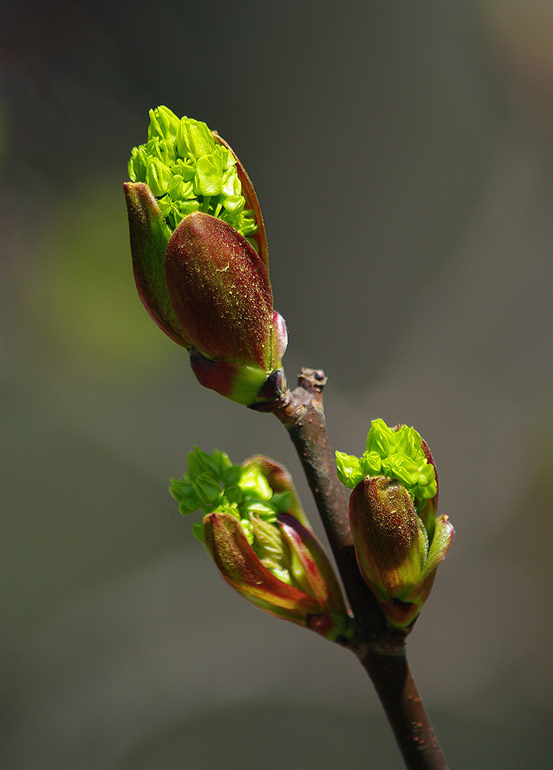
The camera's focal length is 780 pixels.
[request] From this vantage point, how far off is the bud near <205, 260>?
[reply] 4.2 cm
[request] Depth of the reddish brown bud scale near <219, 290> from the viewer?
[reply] 4.3 cm
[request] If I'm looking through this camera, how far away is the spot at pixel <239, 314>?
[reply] 4.4 cm
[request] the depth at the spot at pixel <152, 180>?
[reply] 4.4 cm
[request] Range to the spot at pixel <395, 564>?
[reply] 4.5 cm
